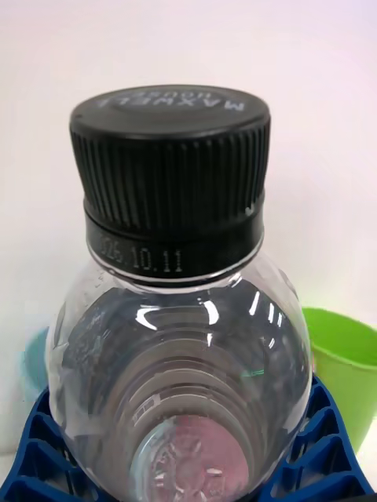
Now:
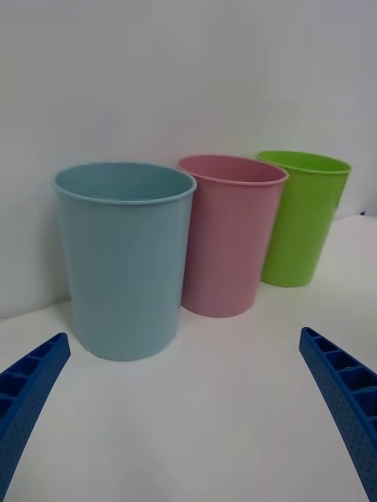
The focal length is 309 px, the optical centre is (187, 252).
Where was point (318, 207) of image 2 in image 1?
[354, 402]
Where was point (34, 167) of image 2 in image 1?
[31, 309]
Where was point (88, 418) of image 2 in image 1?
out of view
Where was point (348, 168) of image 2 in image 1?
out of view
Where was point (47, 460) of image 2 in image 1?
out of view
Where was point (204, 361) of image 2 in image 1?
out of view
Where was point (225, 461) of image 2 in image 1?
out of view
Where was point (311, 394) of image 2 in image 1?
out of view
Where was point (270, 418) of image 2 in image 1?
out of view
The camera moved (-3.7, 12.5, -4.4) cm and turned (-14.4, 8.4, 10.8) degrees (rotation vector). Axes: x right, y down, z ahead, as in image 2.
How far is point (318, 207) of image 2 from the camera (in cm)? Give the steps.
In image 1: (354, 402)
Lens distortion: small
Corrected for the turn = (354, 402) rotated by (14.4, -8.4, -10.8) degrees = (305, 284)
Disparity in y = 284 - 207 = 77 px
Pixels from centre = 284 - 252 = 32 px
Depth = (focal length * move down - pixels from centre * move ahead) / disparity = (309 * 12.5 - 32 * (-4.4)) / 77 = (3862.5 - (-140.8)) / 77 = 4003.3 / 77 = 52.0 cm
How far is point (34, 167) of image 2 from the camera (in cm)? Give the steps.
In image 1: (31, 309)
Lens distortion: small
Corrected for the turn = (31, 309) rotated by (14.4, -8.4, -10.8) degrees = (-18, 267)
Disparity in y = 267 - 167 = 100 px
Pixels from centre = 267 - 252 = 15 px
Depth = (focal length * move down - pixels from centre * move ahead) / disparity = (309 * 12.5 - 15 * (-4.4)) / 100 = (3862.5 - (-66)) / 100 = 3928.5 / 100 = 39.3 cm
